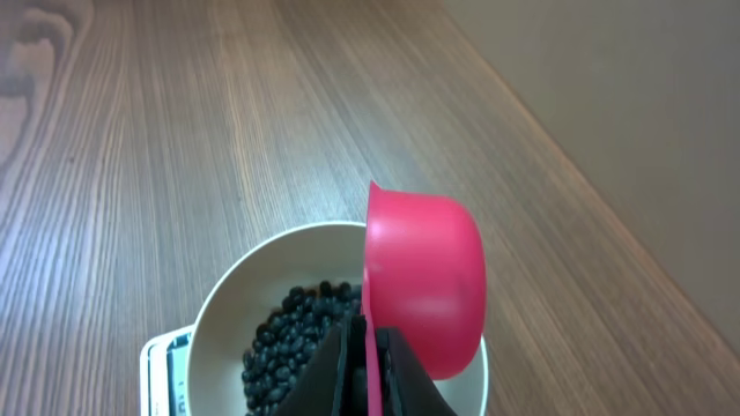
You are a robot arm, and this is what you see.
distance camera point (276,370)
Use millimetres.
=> Estimated at 248 millimetres.
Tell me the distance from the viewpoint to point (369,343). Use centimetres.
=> Estimated at 8.5 centimetres.
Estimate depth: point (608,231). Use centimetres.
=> It's 39.4 centimetres away.
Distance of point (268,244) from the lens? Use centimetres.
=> Around 24.7 centimetres.
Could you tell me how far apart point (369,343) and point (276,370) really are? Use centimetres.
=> 18.9 centimetres
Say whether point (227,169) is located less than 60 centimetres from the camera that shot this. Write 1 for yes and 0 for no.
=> 1
